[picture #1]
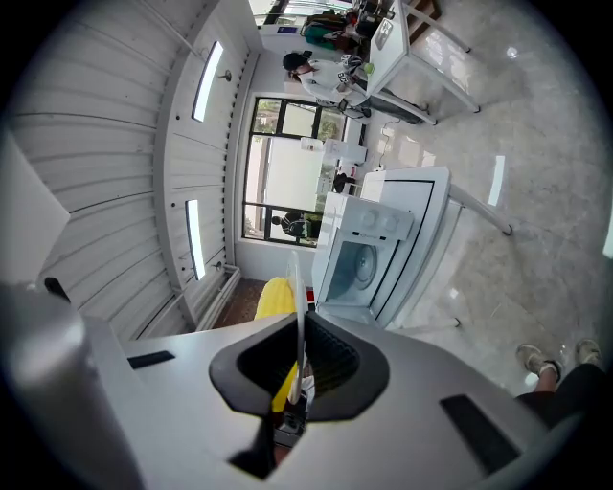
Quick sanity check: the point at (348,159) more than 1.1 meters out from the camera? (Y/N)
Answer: Y.
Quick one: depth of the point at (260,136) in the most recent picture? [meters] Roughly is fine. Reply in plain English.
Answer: Looks like 2.9 meters.
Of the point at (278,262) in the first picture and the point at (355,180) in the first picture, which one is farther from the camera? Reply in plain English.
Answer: The point at (278,262) in the first picture.
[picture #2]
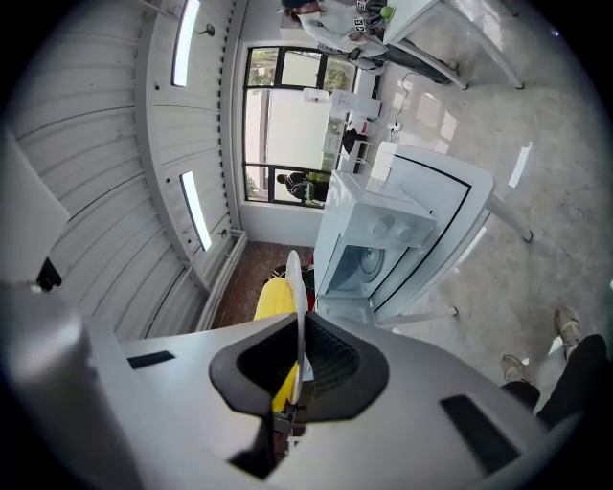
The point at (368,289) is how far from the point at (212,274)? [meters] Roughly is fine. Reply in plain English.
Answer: My estimate is 3.5 meters.
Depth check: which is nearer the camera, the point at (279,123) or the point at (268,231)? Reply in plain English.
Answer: The point at (279,123) sits closer.
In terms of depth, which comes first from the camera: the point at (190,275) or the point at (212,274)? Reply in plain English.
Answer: Going with the point at (190,275).
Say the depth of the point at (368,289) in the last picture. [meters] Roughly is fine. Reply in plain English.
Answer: 0.6 meters, roughly.
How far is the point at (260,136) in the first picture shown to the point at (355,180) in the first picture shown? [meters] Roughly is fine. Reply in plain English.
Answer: The distance is about 2.5 meters.
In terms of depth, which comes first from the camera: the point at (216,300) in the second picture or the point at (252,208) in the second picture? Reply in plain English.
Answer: Should be the point at (216,300) in the second picture.
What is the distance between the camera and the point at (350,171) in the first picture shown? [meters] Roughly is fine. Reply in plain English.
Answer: 2.6 meters.
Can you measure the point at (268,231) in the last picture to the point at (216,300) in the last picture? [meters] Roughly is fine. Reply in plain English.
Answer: 2.2 meters
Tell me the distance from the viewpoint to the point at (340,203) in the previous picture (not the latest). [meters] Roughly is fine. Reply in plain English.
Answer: 0.5 meters.
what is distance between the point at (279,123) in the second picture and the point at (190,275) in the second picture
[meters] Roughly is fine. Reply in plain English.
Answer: I'd say 3.5 meters.
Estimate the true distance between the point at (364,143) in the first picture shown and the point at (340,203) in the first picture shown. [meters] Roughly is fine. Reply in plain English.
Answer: That's roughly 3.2 meters.
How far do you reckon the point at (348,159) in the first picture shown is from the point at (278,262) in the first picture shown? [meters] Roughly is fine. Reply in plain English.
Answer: Roughly 3.0 meters in a straight line.
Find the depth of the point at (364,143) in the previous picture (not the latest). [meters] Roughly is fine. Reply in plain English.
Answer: Roughly 2.6 meters.
